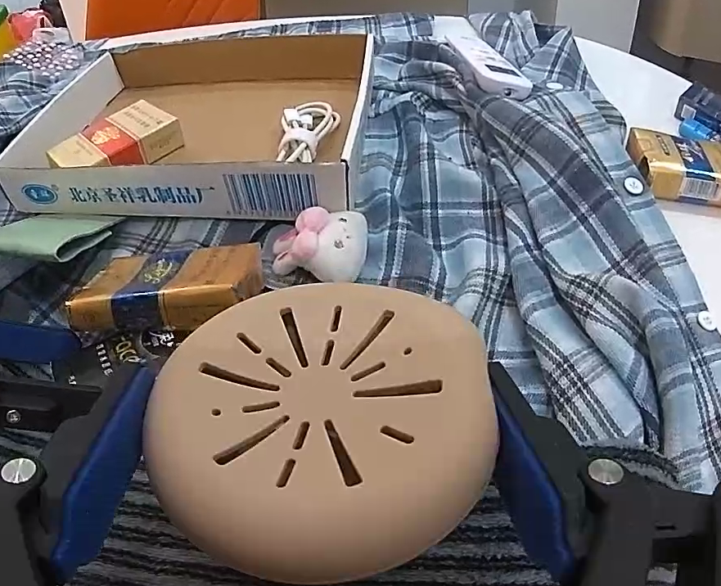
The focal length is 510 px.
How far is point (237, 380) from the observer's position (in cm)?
11.0

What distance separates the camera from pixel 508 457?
3.71 inches

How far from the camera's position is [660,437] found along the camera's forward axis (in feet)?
0.569

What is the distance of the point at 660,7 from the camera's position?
104.2cm

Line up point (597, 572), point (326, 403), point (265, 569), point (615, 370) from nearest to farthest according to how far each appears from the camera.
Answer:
point (597, 572) < point (265, 569) < point (326, 403) < point (615, 370)

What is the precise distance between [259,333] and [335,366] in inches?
0.85

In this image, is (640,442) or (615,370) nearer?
(640,442)

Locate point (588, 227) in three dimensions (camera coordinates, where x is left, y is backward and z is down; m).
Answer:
(-0.119, -0.241, -0.031)

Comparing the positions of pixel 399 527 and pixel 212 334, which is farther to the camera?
pixel 212 334

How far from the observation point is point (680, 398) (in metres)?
0.170

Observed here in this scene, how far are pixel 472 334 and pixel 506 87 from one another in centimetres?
25.9

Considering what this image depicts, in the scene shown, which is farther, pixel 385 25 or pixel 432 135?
pixel 385 25

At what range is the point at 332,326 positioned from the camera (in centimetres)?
12.1

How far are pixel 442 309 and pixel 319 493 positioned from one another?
5.5cm

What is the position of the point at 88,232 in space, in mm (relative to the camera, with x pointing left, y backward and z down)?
(147, -243, -30)

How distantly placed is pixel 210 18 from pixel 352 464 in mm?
720

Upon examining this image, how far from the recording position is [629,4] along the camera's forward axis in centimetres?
100.4

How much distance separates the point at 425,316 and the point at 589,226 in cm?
16.4

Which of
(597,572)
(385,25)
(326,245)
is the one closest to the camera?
(597,572)

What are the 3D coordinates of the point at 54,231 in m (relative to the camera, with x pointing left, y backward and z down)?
(0.166, -0.236, -0.030)

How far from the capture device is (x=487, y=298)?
23.3 centimetres

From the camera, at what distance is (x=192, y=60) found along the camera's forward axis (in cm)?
38.1
